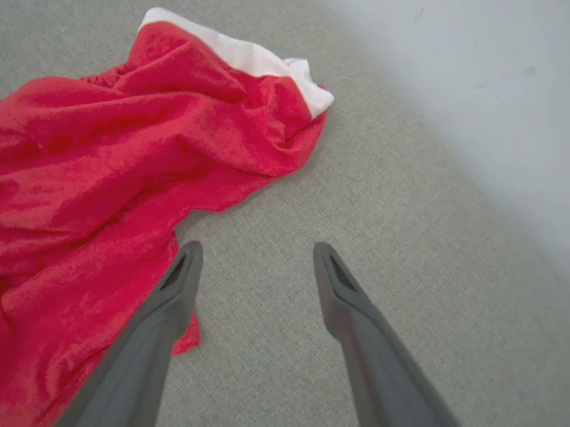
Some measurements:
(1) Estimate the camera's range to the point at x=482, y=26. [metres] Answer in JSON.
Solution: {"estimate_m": 0.288}
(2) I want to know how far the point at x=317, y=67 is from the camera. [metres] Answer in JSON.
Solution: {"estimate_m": 0.290}
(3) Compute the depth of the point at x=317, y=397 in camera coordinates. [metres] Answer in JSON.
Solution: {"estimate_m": 0.219}
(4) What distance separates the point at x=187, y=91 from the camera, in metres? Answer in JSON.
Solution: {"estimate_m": 0.205}
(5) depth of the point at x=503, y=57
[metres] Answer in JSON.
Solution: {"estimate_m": 0.292}
